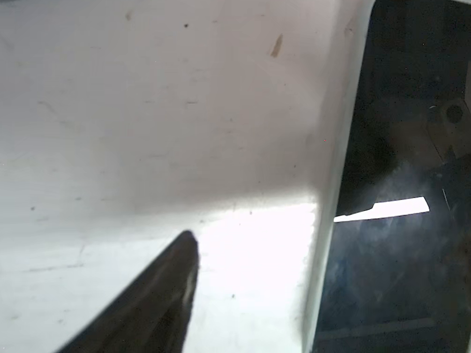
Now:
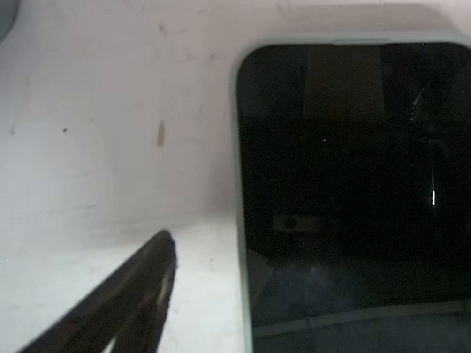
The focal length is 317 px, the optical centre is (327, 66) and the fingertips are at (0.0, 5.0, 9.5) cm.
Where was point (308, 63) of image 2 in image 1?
[406, 14]
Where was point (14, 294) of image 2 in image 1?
[77, 185]
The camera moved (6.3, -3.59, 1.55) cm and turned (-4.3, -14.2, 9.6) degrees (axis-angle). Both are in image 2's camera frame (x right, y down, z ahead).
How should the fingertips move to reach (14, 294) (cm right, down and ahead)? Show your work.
In image 1: (77, 185)
Lens distortion: small
Without the rotation = (77, 185) rotated by (4.3, 14.2, -9.6) degrees = (206, 172)
Disparity in x = 206 - 14 = 192 px
Pixels from centre = 206 - 327 = -121 px
Depth = (focal length · move right - pixels from centre · move ahead) / disparity = (317 · 6.3 - (-121) · 1.55) / 192 = (1997.1 - (-187.55)) / 192 = 2184.65 / 192 = 11.4 cm
Right of the camera ≈ -11.3 cm
Down from the camera ≈ 7.7 cm
Offset = (right, down, depth) - fingertips = (-11.3, 7.7, 11.4) - (0.0, 5.0, 9.5) = (-11.3, 2.7, 1.9) cm
Between the fingers? no
